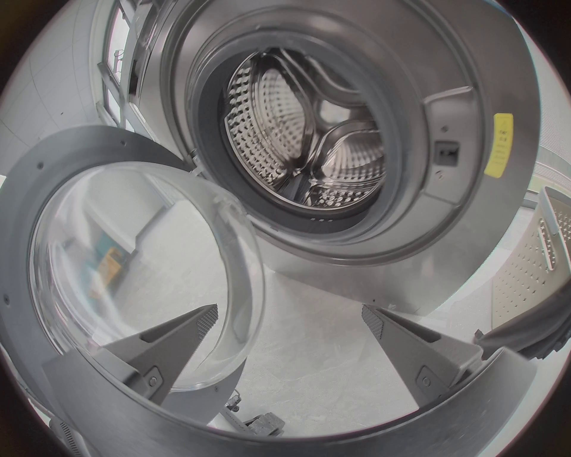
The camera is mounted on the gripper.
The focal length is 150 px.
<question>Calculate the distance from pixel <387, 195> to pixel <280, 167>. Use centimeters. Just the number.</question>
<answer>44.4</answer>
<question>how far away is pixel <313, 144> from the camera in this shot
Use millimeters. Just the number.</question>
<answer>424</answer>
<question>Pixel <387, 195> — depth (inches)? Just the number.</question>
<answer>5.5</answer>
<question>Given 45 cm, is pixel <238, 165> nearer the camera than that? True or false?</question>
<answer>true</answer>
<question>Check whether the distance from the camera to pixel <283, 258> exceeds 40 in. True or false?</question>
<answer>false</answer>
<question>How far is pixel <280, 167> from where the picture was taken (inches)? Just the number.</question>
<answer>20.7</answer>
